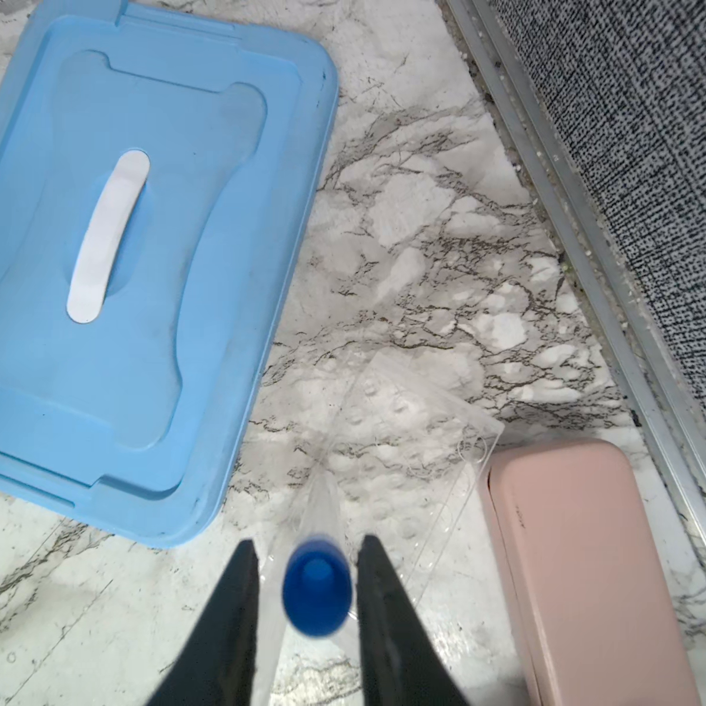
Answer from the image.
Operator: If the hand keeps moving straight where it points, how far until the fingertips are level with the pink case near <576, 580>?
Robot: About 0.060 m along the axis.
Operator: In the gripper's own coordinates, how far up or down is the pink case near <576, 580> from its approach axis?
Robot: 0.099 m down in the tool frame.
Operator: What is the separation between the fingertips and the tube near <315, 586>?
Robot: Looks like 0.012 m.
Operator: How far must the end effector move forward until its tips are level with the lid near <179, 275>?
Robot: 0.184 m forward.
Operator: My hand camera: how far up or down to the lid near <179, 275> from my aim?
Robot: Looks like 0.007 m up.
Operator: The gripper needs to line up with the pink case near <576, 580>; what side-to-side move does that take?
Robot: Something like 0.138 m right.
Operator: Could you work out how far sideways the hand must move to line up with the lid near <179, 275>?
Robot: It's 0.075 m left.
